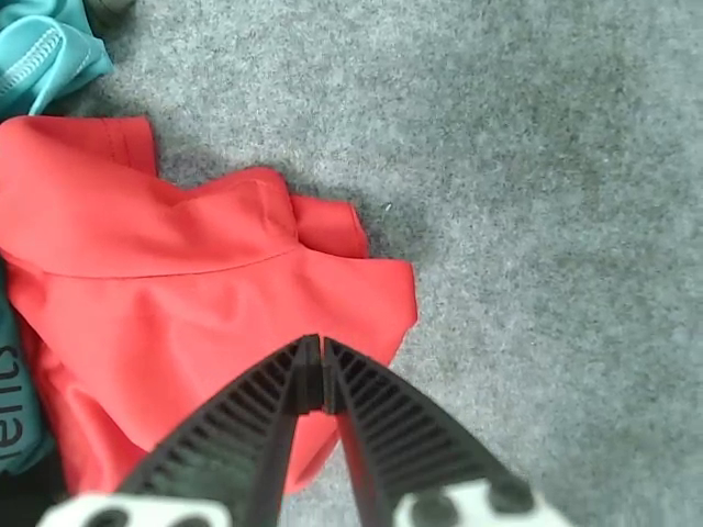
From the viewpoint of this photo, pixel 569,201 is 20 centimetres away.
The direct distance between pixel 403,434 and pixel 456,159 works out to 13 centimetres.
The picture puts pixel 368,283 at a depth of 17 centimetres.
